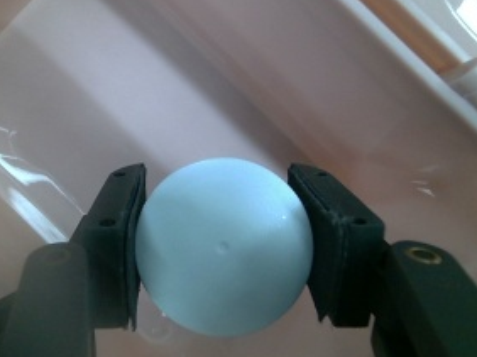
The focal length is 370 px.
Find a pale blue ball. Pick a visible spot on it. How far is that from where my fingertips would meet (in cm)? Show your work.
Where the fingertips would meet: pixel (214, 191), depth ≈ 11.2 cm
Pale blue ball: pixel (224, 236), depth ≈ 8.0 cm
Forward = object depth - fingertip depth = 8.0 - 11.2 = -3.2 cm
Right of the fingertips ≈ 0.0 cm
Down from the fingertips ≈ 0.8 cm
Total distance = √(forward² + right² + down²) = √((-3.2)² + 0.0² + 0.8²) = 3.3 cm
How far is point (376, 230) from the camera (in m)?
0.072
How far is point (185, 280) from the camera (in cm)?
8.1
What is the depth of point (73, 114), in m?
0.214
